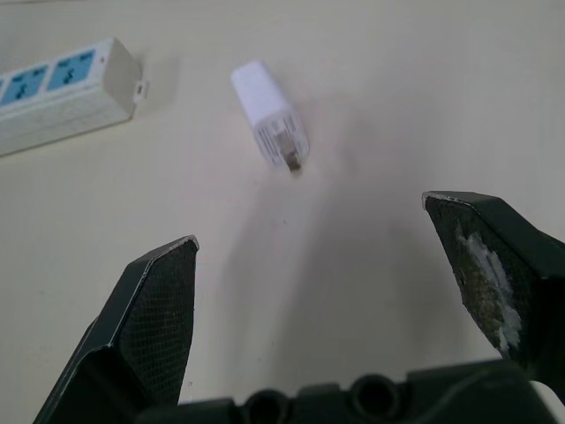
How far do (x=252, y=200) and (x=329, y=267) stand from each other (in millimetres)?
52

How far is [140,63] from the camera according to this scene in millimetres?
241

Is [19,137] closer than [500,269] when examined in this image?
No

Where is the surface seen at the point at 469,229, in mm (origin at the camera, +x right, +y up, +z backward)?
(42, -4, -76)

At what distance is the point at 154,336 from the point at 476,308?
7.1 centimetres

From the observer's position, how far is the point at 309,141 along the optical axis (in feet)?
0.573

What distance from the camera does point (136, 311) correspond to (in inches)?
2.57

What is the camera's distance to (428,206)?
0.101 metres

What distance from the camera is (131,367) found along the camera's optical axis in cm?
6.1

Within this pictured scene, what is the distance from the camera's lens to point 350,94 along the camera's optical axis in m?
0.186

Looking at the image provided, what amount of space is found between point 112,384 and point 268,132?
4.76 inches

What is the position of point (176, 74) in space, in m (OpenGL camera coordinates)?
(-0.066, 0.089, -0.226)

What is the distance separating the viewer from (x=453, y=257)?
3.46 inches

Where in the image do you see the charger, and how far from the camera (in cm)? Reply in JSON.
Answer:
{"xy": [269, 126], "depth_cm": 15.8}

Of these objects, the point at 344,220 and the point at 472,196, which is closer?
the point at 472,196

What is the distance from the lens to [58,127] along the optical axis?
0.711 feet

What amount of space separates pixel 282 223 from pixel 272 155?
3.3 cm
